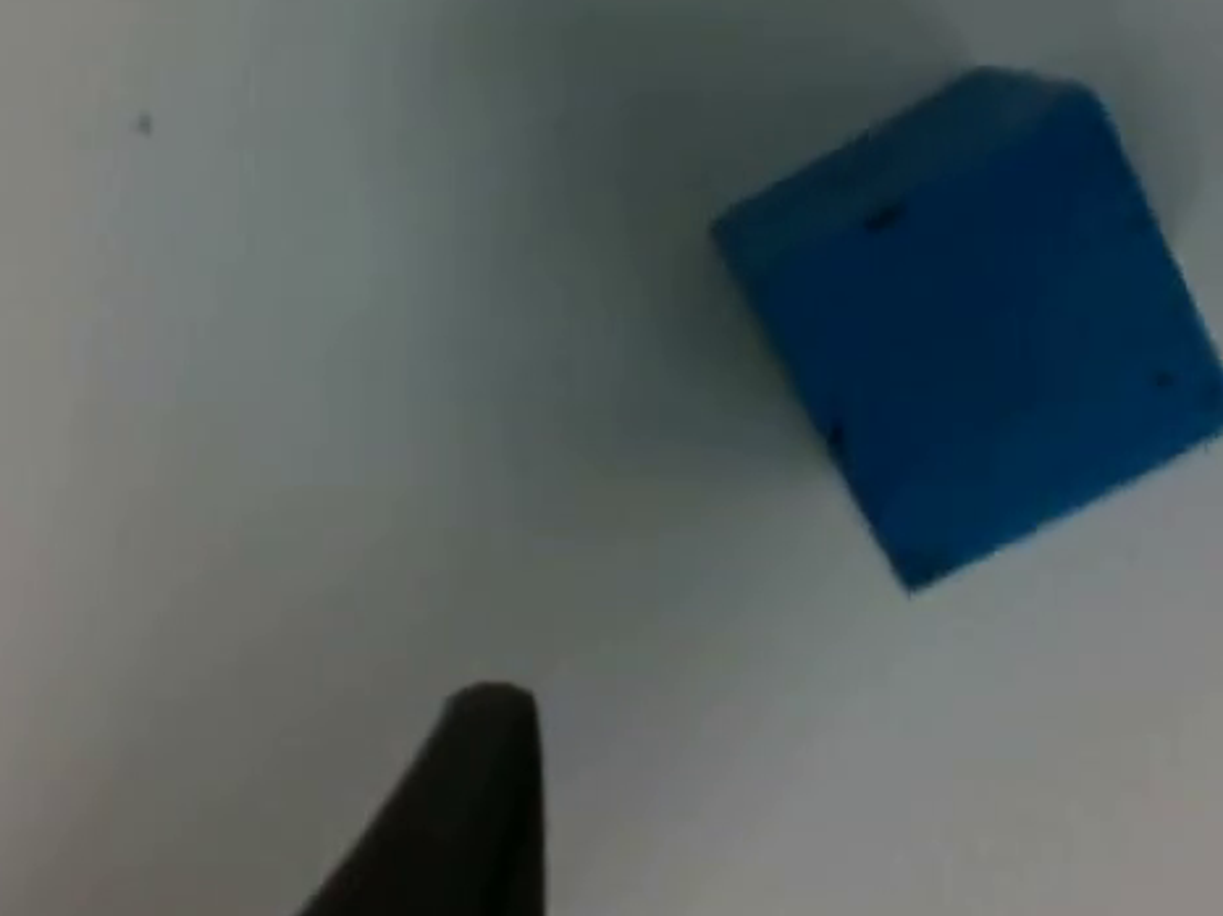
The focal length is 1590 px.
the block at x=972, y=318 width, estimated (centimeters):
4.9
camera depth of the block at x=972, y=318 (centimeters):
20.1
